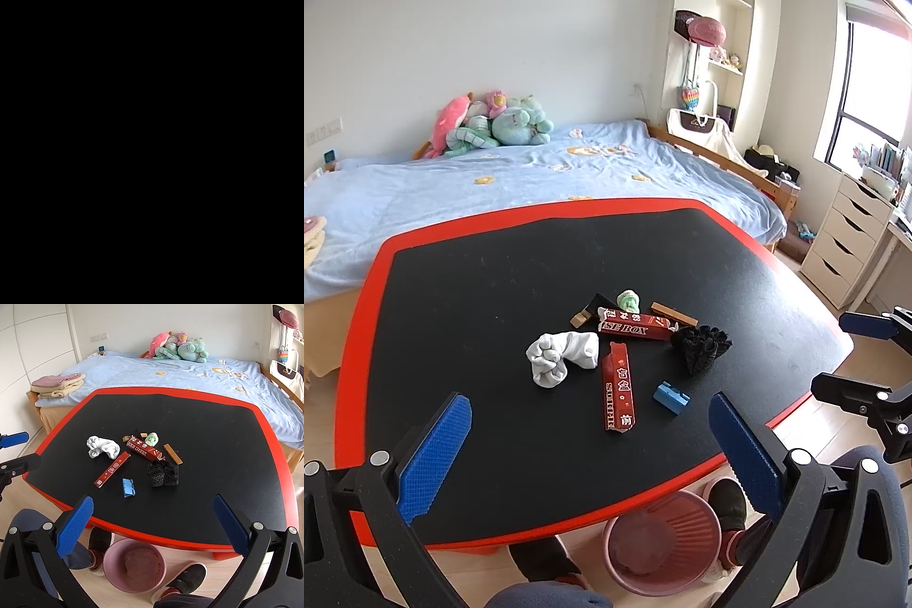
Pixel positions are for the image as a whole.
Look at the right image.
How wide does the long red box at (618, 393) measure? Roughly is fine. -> around 3 centimeters
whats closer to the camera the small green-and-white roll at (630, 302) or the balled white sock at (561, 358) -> the balled white sock
